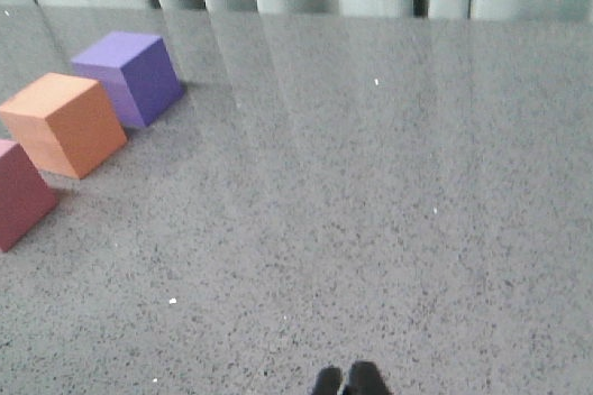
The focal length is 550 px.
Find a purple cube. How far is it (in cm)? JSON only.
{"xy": [130, 64], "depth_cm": 48.6}
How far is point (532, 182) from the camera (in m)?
0.396
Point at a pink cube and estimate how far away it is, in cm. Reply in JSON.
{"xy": [20, 196], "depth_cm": 42.0}
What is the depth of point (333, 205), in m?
0.406
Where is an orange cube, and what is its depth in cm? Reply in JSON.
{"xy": [61, 117], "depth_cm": 44.2}
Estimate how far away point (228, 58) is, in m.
0.599
